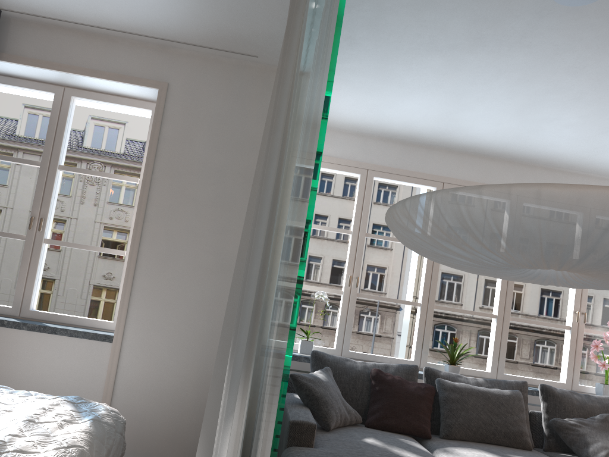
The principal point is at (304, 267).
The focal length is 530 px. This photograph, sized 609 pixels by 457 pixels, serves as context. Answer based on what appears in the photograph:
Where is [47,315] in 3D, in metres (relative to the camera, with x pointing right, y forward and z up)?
(-1.77, 3.62, -0.33)

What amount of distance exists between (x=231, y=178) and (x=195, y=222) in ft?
1.26

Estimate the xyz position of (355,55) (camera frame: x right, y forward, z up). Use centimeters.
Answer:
(32, 332, 134)

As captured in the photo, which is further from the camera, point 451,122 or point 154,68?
point 451,122

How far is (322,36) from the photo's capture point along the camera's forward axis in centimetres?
112

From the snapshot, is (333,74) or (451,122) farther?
(451,122)

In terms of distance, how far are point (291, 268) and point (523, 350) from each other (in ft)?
175

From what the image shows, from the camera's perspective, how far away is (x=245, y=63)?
3628 mm

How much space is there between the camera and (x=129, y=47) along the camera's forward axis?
3.57m

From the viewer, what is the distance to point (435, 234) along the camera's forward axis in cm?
204

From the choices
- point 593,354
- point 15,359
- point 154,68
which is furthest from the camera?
point 593,354

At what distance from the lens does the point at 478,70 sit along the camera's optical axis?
10.7ft

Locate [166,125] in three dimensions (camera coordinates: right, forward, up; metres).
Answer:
(-0.93, 3.55, 0.96)

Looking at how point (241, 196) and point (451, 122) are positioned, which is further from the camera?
point (451, 122)

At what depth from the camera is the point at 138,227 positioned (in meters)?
3.47

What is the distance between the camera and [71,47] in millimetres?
3540

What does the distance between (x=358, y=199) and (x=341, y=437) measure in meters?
2.17

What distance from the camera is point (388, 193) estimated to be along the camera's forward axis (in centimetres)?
5950

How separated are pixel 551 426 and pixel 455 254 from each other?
7.70 ft

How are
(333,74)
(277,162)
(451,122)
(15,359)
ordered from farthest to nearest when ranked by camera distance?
(451,122)
(15,359)
(277,162)
(333,74)

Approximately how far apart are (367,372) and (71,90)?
294cm

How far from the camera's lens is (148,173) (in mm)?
3506

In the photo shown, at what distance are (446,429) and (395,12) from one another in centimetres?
264
